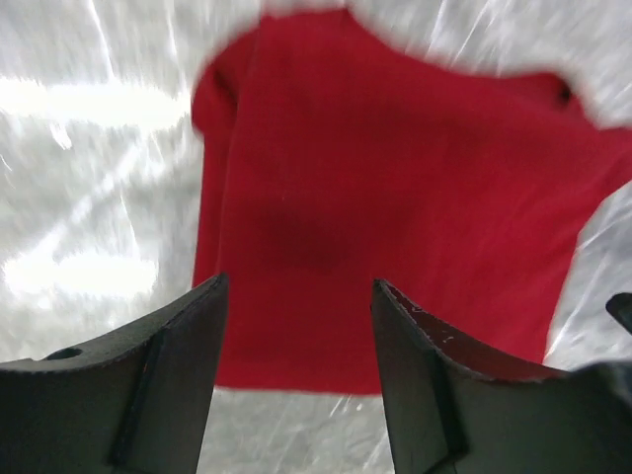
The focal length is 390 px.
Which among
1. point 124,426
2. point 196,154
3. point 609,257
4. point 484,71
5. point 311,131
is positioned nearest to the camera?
point 124,426

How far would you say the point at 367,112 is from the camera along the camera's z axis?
18.7 centimetres

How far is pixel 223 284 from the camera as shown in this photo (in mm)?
141

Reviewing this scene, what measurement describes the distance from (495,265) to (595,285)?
0.131m

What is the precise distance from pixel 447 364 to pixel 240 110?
0.487 feet

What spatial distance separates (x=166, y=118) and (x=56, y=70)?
53 millimetres

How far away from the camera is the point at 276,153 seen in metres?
0.186

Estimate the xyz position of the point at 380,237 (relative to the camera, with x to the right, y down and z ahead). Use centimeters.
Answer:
(3.7, -0.1, 21.8)

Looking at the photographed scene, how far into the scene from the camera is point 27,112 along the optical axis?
187mm

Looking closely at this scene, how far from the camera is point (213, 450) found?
0.869 feet

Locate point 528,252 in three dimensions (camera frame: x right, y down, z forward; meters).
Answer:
(0.146, 0.009, 0.262)

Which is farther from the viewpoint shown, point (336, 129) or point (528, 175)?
point (528, 175)

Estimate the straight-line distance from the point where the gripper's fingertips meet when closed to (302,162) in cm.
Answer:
6.9

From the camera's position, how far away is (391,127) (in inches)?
7.64

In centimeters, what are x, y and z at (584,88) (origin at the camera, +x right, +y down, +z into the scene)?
(18.6, -10.5, 26.4)

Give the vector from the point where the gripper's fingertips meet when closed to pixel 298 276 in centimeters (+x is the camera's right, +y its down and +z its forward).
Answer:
(-0.3, 0.3, 6.1)

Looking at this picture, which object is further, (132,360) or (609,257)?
(609,257)

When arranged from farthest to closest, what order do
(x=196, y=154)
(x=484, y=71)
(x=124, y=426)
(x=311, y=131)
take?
(x=484, y=71)
(x=196, y=154)
(x=311, y=131)
(x=124, y=426)

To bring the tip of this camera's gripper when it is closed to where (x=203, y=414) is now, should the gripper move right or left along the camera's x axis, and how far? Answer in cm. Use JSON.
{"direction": "left", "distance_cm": 2.8}

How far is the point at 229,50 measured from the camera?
0.193 meters

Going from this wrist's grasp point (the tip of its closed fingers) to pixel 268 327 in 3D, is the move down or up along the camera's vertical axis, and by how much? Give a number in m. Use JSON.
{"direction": "down", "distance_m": 0.030}

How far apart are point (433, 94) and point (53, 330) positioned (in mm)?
242

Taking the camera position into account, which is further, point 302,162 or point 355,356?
point 355,356

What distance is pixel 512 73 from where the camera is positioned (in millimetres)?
247

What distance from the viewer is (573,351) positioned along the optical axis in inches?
13.05

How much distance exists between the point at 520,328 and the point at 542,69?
0.588 feet

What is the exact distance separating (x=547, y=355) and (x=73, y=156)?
0.373 metres
